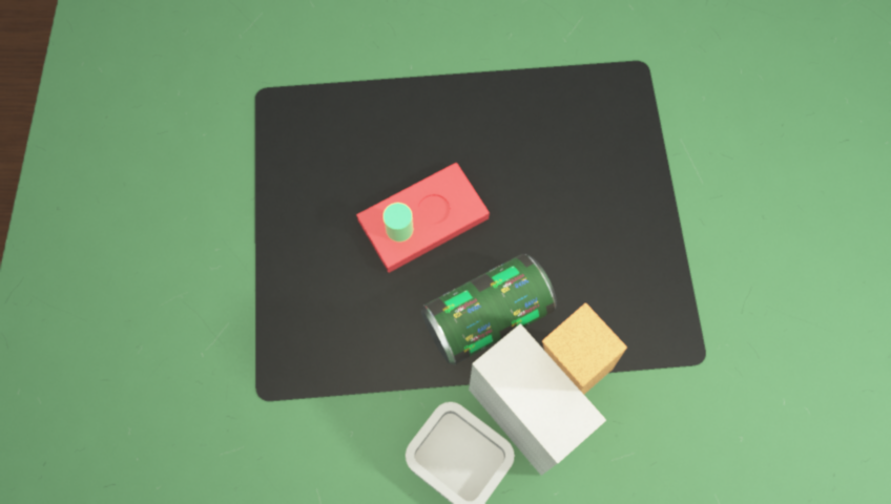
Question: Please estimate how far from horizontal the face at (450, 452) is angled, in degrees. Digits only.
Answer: 0

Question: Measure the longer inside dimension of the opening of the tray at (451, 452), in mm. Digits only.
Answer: 73

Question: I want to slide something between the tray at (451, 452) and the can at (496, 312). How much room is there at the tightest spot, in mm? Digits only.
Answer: 36

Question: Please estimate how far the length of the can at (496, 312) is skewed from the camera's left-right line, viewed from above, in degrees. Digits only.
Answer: 29

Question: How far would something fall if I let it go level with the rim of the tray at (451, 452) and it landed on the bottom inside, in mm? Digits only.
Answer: 18

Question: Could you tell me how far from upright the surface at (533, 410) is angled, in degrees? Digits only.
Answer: 90

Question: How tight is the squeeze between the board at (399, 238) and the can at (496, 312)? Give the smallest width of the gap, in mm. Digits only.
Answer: 62

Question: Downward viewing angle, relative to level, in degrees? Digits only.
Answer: 70

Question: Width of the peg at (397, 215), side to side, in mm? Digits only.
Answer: 29

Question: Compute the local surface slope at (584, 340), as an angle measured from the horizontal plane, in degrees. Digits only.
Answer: 11

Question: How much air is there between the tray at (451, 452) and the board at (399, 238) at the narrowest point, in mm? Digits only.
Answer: 154

